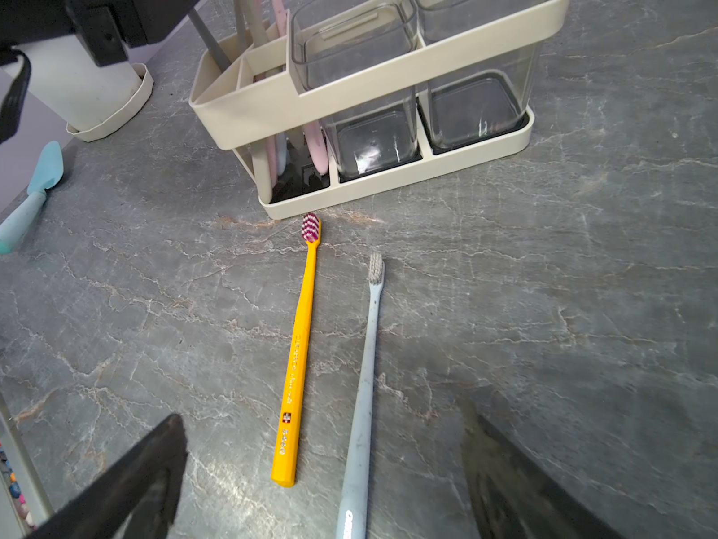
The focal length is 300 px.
Check: the toothbrush holder at (396, 60) lies to the left of the end effector? (Y/N) N.
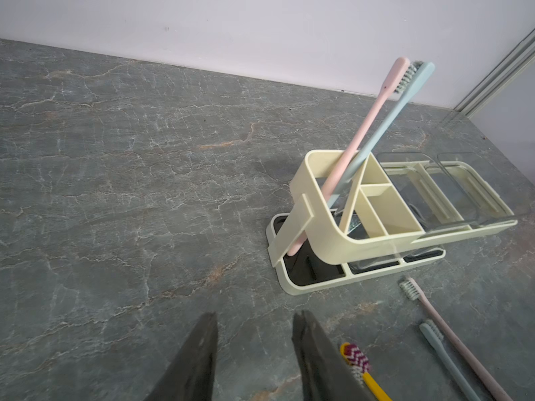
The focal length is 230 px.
Check: the cream-white toothbrush holder at (324, 223) lies to the left of the end effector? (Y/N) N.
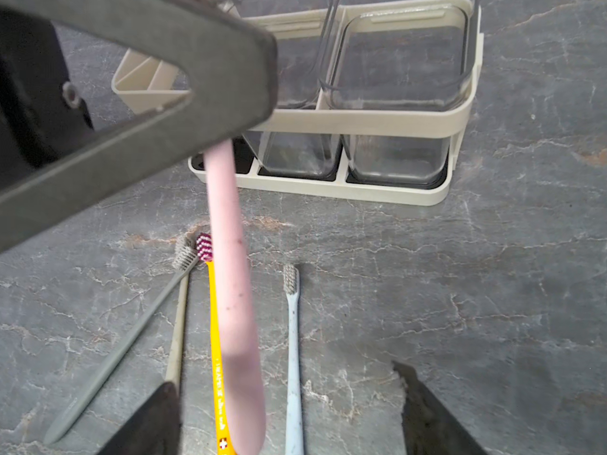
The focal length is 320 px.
Check: the toothbrush holder at (383, 120) lies to the left of the end effector? (Y/N) N.
